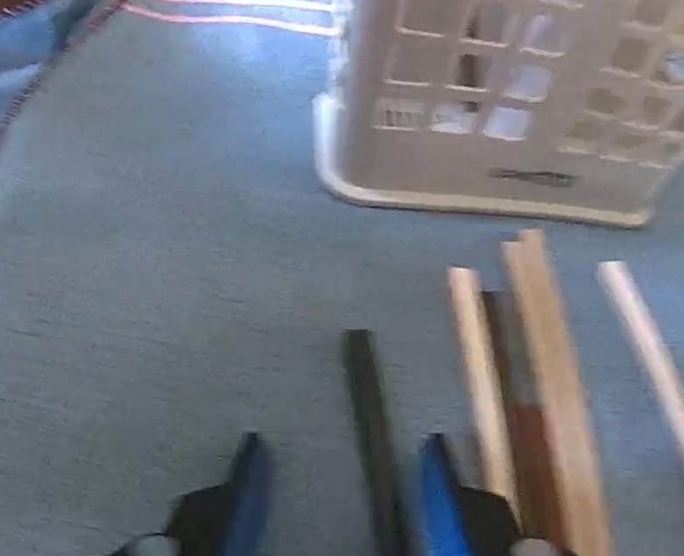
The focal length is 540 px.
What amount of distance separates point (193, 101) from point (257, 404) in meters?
0.117

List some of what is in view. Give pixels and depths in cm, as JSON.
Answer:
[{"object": "black chopstick", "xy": [377, 454], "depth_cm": 12.6}]

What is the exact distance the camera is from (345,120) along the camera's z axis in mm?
158

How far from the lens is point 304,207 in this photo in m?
0.170

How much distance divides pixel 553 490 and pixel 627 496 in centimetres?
2.5

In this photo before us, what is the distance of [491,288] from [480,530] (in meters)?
0.095

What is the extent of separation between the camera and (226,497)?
0.090 meters

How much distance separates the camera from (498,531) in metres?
0.077

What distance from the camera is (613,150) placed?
6.41 inches

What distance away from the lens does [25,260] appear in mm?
132

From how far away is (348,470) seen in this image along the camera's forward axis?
0.404 ft

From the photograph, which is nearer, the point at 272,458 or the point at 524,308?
the point at 272,458

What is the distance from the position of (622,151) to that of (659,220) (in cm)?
4.8

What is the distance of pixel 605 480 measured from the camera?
0.127m

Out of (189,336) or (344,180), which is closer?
(189,336)

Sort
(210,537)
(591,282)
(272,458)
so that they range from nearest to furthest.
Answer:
(210,537) → (272,458) → (591,282)

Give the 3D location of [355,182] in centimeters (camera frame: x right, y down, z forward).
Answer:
(0.4, -3.1, 17.6)

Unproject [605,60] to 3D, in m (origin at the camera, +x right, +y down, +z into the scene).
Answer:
(0.075, -0.063, 0.133)
